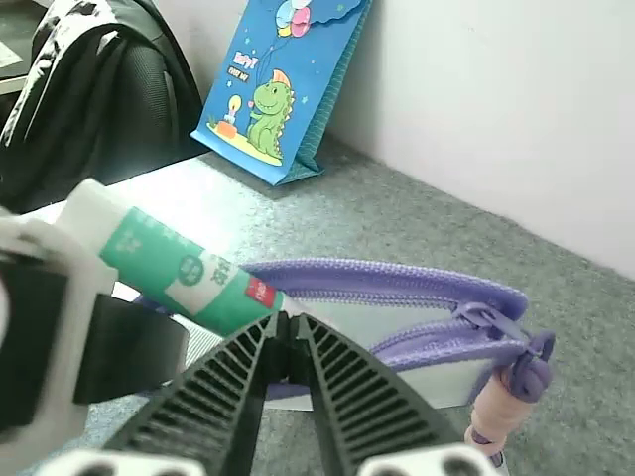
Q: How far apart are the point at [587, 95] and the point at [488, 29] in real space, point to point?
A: 0.112 m
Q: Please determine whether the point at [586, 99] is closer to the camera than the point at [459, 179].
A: yes
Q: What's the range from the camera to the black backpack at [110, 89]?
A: 0.699 m
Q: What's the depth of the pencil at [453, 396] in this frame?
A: pencil not found
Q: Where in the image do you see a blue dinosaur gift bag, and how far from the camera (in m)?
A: [283, 89], 0.522 m
